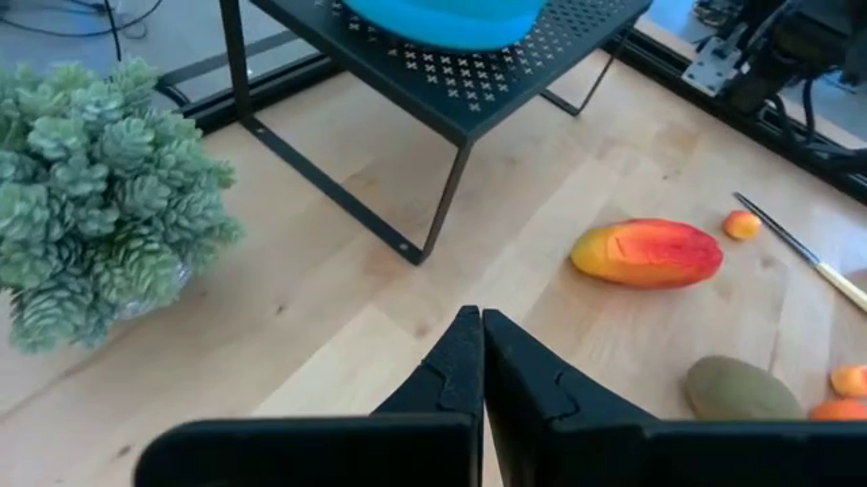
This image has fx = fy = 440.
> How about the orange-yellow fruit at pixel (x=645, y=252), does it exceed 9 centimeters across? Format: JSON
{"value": false}
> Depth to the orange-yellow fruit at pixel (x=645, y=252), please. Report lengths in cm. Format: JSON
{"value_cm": 33.9}
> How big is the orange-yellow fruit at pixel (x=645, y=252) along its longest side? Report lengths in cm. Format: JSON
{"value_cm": 11.8}
